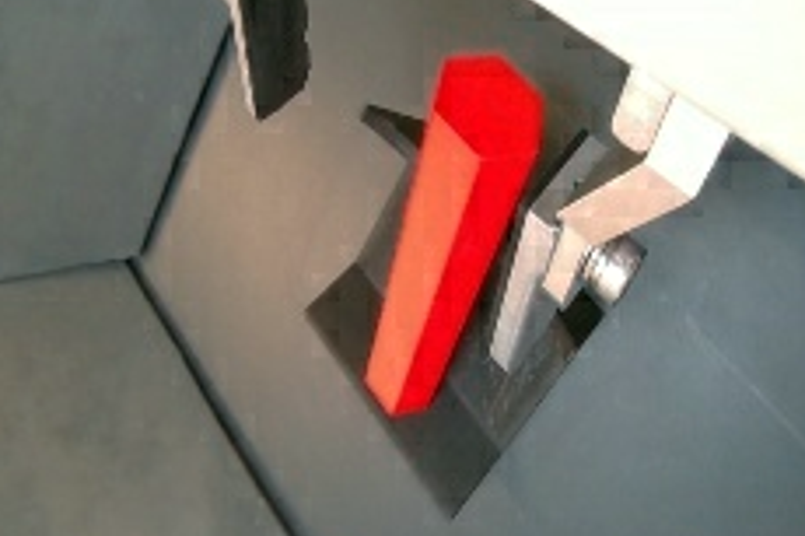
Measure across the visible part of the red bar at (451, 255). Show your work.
True size ≈ 14.9 cm
Edge pixels: (411, 410), (503, 62)
Size in the image = √((503 − 411)² + (410 − 62)²) = 360 px
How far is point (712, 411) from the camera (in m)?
0.250
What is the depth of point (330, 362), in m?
0.359
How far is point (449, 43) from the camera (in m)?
0.298
